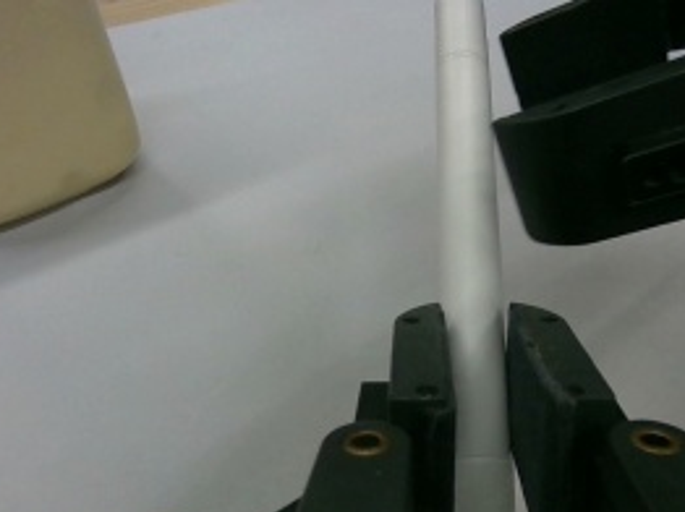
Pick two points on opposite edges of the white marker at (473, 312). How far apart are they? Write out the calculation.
Physical size ≈ 1.0 cm
Endpoints: (445, 313), (503, 312)
Apparent size = √((503 - 445)² + (313 - 312)²) = 58 px
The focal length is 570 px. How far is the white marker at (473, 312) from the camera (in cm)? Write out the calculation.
Depth = focal length · physical size / apparent size = 570 · 1.0 / 58 = 9.8 cm
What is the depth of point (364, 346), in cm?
19.4
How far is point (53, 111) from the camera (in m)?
0.198
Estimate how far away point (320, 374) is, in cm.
18.5
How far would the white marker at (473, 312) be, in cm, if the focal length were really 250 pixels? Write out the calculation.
Depth = focal length · physical size / apparent size = 250 · 1.0 / 58 = 4.3 cm
